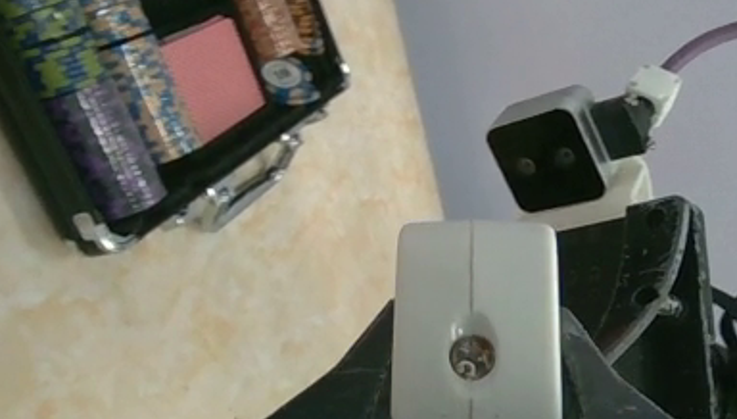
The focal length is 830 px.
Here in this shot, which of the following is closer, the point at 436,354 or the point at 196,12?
the point at 436,354

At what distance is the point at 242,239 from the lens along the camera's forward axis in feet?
1.92

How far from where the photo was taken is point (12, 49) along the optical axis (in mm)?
409

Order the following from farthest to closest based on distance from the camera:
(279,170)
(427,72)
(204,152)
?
1. (427,72)
2. (279,170)
3. (204,152)

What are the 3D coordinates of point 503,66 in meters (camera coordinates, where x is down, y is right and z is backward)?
(-0.155, 0.149, -0.893)

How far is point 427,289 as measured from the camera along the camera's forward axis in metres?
0.10

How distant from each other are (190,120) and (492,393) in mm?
422

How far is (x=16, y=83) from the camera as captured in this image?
41.1cm

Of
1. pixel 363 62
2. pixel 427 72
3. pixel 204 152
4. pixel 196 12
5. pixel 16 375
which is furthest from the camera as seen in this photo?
pixel 427 72

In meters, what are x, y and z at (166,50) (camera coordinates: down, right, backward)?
(-0.095, -0.119, -0.518)

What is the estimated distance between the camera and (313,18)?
64.2 cm

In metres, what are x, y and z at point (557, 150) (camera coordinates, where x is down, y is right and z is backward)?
(-0.023, 0.074, -0.315)

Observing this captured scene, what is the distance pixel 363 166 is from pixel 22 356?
1.241ft

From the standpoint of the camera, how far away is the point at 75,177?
16.75 inches

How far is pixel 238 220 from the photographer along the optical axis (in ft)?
1.91

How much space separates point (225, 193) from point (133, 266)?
7.0cm

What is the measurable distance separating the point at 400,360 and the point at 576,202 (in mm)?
235

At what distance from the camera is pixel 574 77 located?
85.8 centimetres

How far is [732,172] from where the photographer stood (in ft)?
2.61

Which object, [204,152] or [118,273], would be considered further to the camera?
[204,152]

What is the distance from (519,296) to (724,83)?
0.78 m

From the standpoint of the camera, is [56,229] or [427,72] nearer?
[56,229]

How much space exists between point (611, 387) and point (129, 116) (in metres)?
0.39
